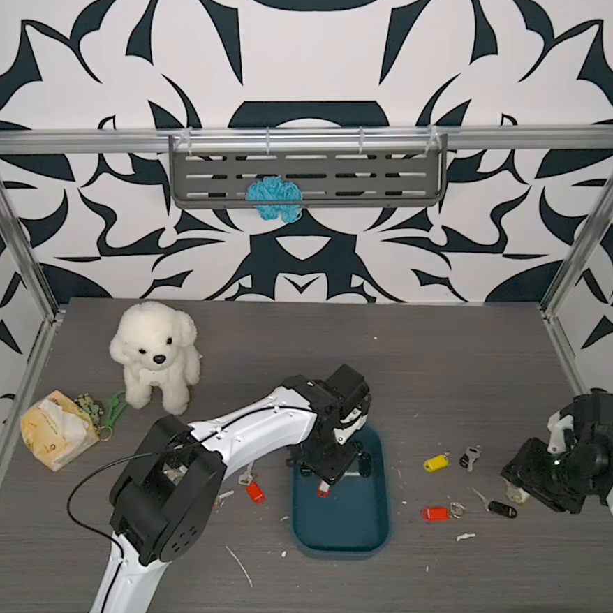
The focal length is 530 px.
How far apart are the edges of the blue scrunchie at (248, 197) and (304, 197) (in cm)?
9.6
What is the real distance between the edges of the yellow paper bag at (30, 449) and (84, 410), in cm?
11.5
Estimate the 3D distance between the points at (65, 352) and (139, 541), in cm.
76.2
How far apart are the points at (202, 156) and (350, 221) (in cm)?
32.7
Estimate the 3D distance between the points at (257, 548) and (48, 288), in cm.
76.4
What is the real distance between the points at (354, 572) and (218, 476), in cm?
44.8
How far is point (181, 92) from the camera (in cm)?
89.3
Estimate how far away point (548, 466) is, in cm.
70.9
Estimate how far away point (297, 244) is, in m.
1.15
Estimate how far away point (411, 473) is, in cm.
96.7
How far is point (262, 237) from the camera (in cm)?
112.1
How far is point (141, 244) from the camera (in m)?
1.14
